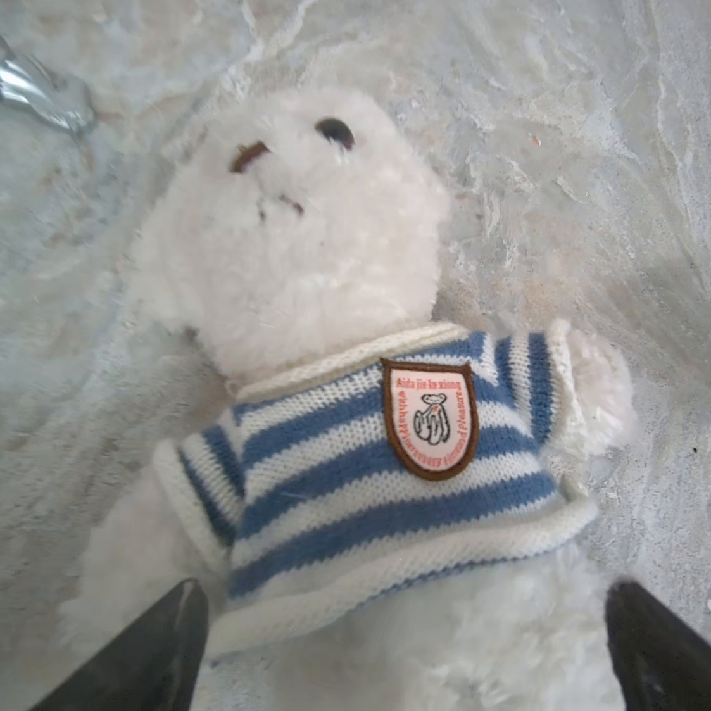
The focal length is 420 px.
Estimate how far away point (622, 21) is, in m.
0.39
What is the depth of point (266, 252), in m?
0.15
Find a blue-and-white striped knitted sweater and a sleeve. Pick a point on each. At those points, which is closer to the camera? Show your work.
Blue-and-white striped knitted sweater: pixel (305, 510), depth: about 13.2 cm
Sleeve: pixel (533, 362), depth: about 16.0 cm
Compare the depths: 13.2 < 16.0
Closer to the camera: blue-and-white striped knitted sweater
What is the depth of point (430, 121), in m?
0.29
